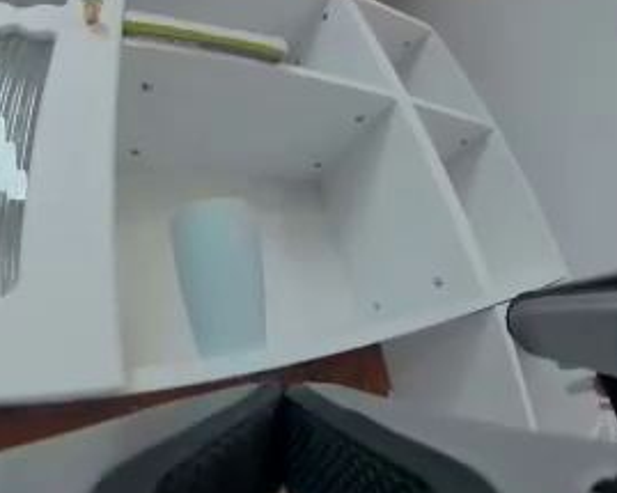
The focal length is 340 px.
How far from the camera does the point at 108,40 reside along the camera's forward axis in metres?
0.254

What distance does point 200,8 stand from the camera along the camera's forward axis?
1.766 ft

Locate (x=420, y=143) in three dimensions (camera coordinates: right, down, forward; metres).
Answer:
(0.159, -0.144, 0.464)

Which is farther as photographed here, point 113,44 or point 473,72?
point 473,72

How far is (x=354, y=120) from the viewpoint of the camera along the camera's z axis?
51.5cm

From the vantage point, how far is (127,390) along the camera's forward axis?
0.186m

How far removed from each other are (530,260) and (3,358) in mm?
737

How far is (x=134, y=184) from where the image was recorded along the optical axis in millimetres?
479

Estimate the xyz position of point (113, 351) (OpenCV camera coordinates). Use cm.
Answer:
(-11.2, 6.3, 18.0)

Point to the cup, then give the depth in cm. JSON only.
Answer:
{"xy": [216, 278], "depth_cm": 26.0}

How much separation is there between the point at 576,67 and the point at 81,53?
1.057 metres

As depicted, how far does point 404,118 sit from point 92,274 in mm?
449

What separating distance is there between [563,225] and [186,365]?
0.951 metres

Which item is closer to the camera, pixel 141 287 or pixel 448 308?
pixel 448 308

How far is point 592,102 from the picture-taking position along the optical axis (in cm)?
69.6

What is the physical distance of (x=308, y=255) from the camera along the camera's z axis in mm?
595

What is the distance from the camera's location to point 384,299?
541 millimetres

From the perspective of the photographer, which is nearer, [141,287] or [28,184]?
[28,184]
